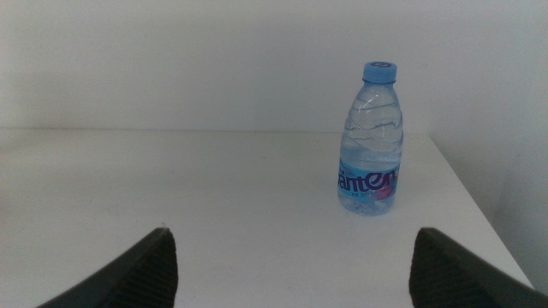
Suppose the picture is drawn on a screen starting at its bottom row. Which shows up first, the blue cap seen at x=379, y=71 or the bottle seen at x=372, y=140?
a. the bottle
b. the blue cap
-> a.
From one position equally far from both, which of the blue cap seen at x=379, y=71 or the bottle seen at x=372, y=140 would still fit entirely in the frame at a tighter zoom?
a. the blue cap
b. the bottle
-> a.
